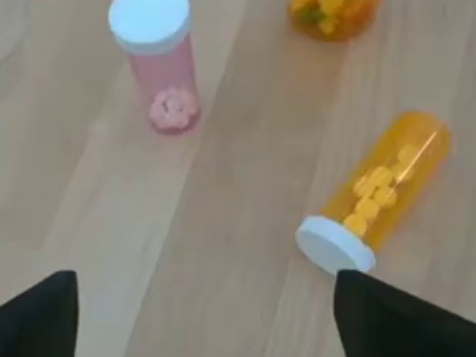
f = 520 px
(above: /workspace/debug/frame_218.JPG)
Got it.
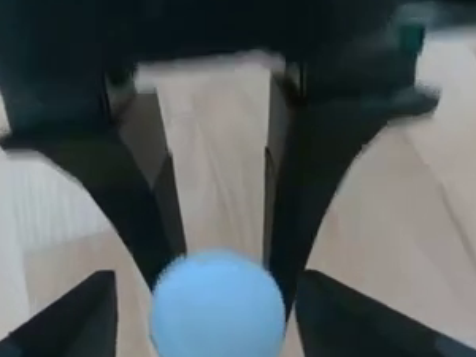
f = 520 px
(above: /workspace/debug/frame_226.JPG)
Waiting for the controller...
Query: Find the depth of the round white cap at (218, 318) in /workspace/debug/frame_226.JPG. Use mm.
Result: 98
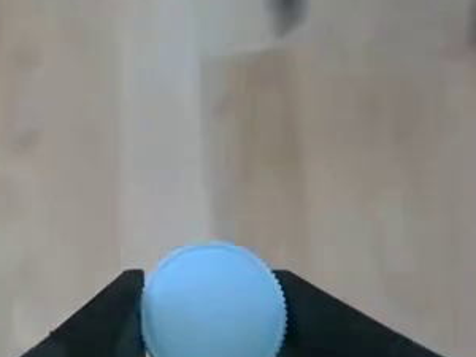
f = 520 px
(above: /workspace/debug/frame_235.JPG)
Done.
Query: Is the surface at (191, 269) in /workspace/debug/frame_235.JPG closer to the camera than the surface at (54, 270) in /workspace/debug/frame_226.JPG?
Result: Yes
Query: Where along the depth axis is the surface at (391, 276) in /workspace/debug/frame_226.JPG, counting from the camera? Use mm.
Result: 224
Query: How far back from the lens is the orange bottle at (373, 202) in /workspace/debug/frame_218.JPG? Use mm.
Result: 185
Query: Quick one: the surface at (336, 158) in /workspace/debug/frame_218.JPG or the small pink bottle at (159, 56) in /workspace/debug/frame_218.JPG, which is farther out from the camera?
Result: surface at (336, 158) in /workspace/debug/frame_218.JPG
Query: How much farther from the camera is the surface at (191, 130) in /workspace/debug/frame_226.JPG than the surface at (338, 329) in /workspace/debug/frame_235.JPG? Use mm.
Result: 172
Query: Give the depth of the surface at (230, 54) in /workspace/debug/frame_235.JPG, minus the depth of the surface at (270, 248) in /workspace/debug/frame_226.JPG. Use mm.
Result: 146
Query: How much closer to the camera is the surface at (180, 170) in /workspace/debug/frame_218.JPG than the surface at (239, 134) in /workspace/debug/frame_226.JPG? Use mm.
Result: 44
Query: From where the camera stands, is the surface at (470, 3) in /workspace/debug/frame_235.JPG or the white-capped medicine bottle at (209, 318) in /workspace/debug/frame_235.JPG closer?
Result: white-capped medicine bottle at (209, 318) in /workspace/debug/frame_235.JPG
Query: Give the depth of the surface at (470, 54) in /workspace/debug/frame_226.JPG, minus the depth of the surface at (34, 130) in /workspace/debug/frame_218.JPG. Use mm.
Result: 58
